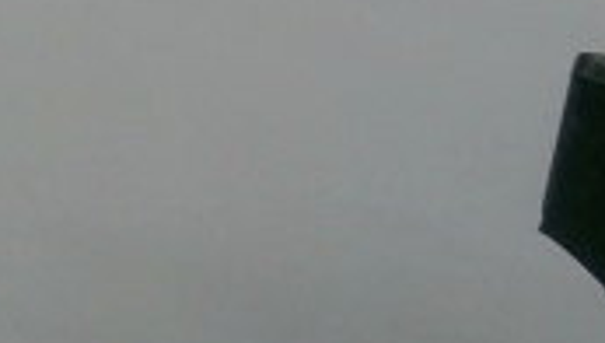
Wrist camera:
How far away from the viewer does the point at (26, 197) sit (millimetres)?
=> 187mm
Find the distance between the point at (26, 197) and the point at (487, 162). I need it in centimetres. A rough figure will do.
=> 12cm
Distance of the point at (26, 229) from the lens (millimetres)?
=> 180mm
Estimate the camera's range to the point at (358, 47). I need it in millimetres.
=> 253mm
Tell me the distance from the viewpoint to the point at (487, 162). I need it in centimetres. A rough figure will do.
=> 22cm
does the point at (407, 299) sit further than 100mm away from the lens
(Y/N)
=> Y
